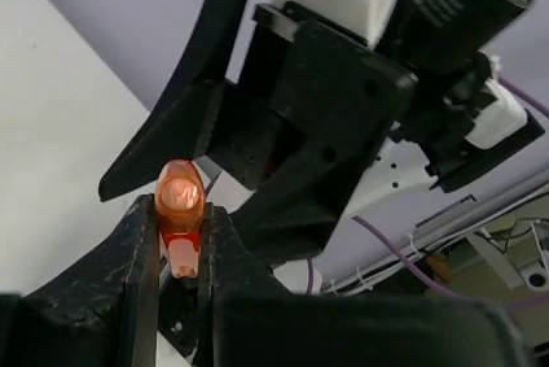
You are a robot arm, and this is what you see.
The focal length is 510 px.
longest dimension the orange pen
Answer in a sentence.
In real life, the orange pen is about 1.3 in long.
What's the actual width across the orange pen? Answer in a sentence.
The orange pen is approximately 0.4 in in width.
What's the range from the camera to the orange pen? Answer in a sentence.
From the viewpoint of this photo, the orange pen is 4.9 in away.
